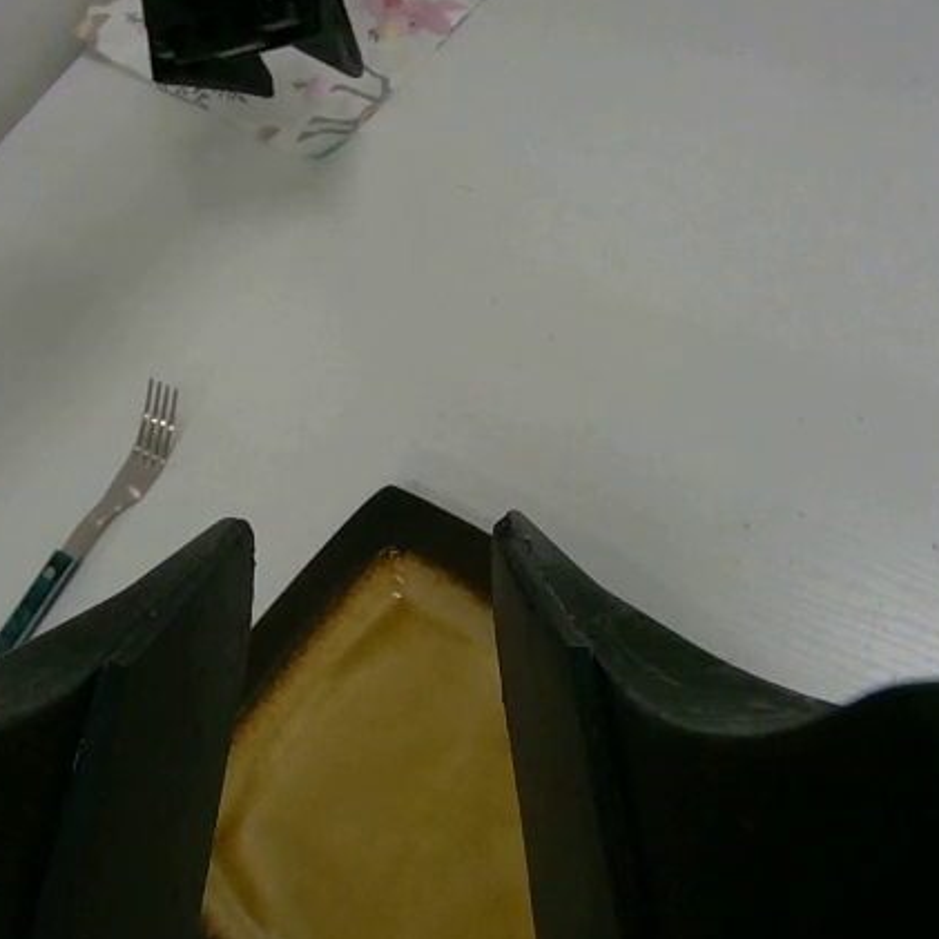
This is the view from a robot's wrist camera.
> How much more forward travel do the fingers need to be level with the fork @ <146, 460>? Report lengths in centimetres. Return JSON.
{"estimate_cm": 20.0}
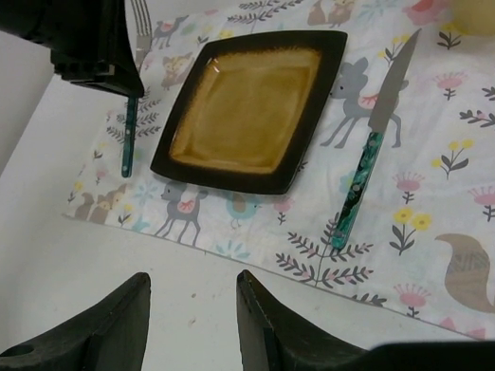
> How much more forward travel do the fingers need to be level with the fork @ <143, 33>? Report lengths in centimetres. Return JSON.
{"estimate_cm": 38.9}
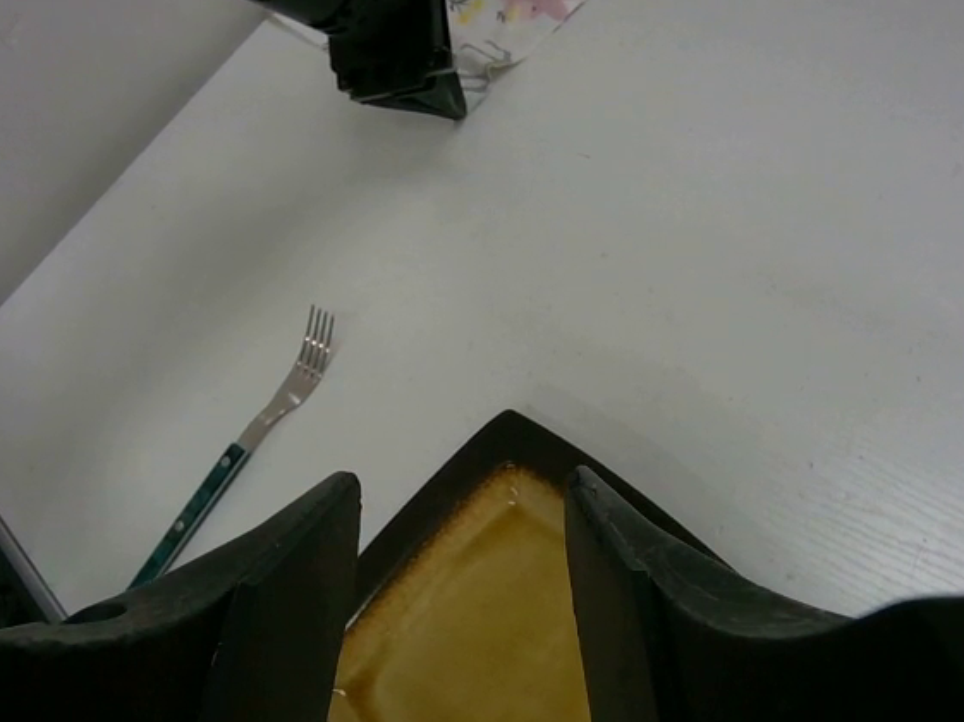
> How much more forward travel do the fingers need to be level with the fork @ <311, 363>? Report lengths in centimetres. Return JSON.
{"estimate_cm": 21.5}
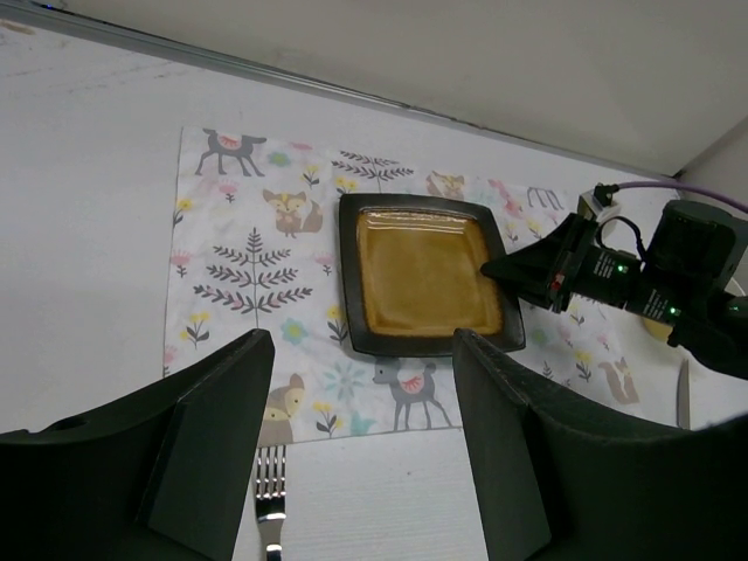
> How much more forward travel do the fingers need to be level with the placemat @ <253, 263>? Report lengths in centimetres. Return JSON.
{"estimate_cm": 22.4}
